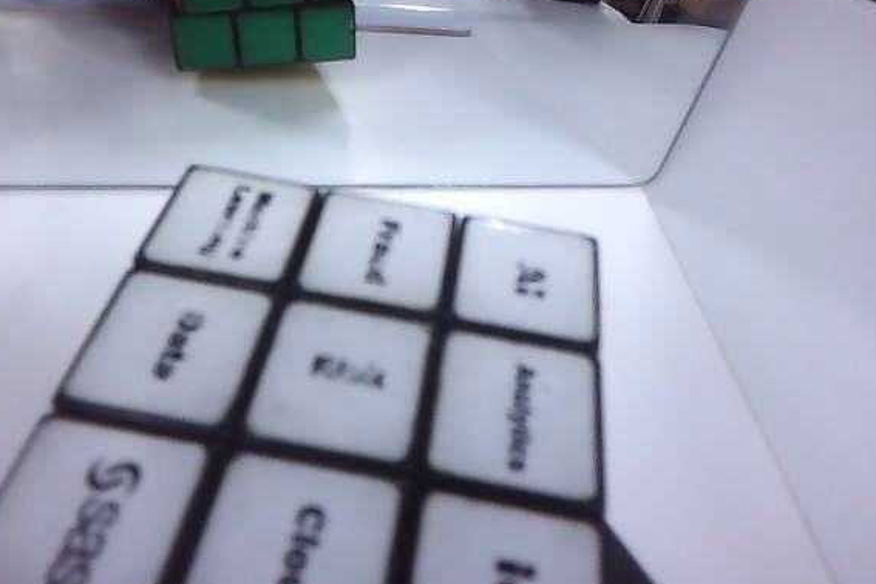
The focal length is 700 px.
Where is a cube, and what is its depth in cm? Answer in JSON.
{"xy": [328, 39], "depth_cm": 21.7}
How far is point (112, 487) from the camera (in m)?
0.065
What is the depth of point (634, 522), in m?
0.145
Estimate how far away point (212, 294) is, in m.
0.082
